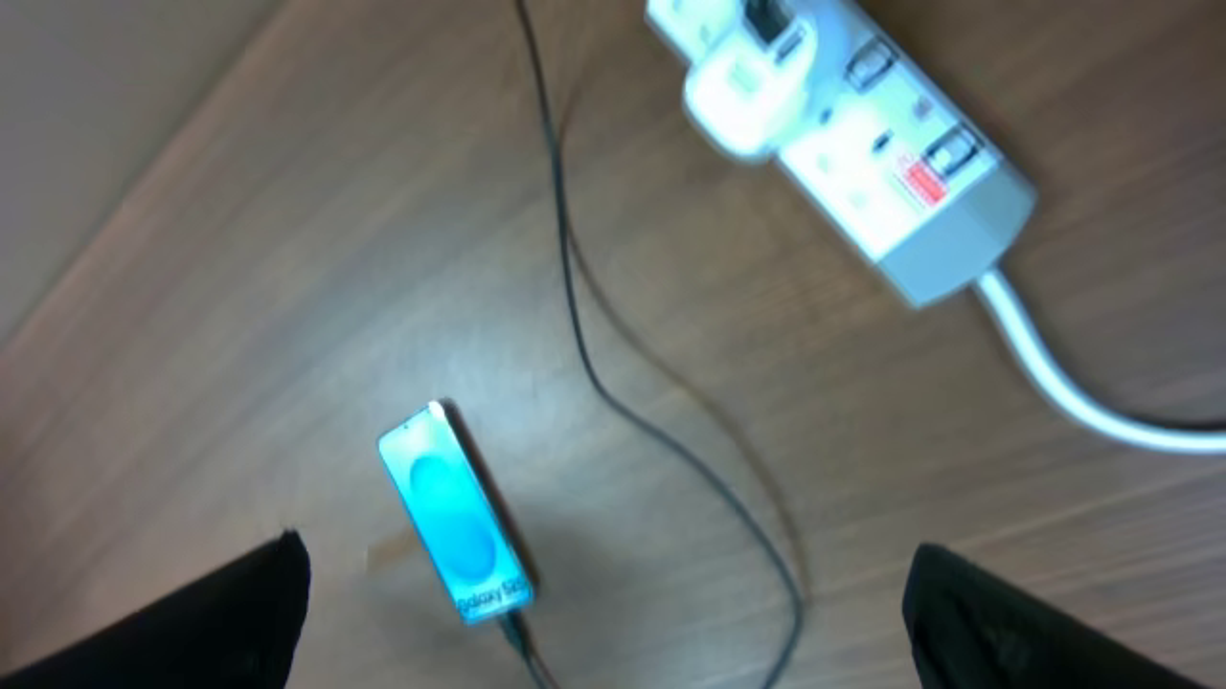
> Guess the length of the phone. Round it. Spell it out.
Six inches
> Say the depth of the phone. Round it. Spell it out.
Seventeen inches
